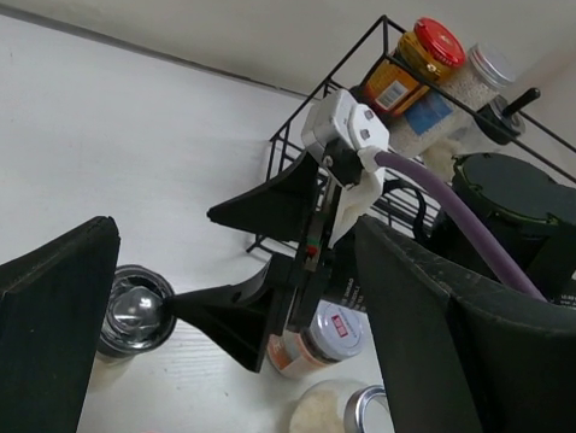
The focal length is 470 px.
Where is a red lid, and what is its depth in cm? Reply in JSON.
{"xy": [434, 35], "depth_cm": 47.6}
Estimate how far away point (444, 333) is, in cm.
8.0
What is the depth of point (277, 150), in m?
0.689
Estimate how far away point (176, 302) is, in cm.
31.2
